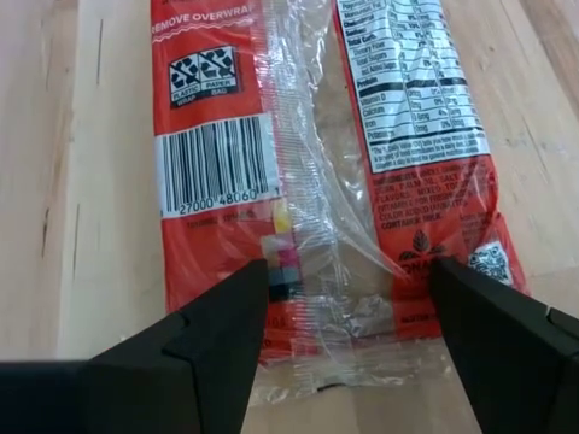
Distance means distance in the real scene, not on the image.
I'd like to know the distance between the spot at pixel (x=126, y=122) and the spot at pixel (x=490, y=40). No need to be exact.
Around 4 in
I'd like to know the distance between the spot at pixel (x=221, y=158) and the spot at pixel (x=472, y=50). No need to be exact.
Around 3 in
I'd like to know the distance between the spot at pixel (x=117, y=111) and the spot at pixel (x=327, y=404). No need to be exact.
Around 4 in
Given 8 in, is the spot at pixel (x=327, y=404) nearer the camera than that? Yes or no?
Yes
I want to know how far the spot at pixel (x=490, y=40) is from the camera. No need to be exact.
Around 4 in
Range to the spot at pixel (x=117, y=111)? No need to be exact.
Around 5 in
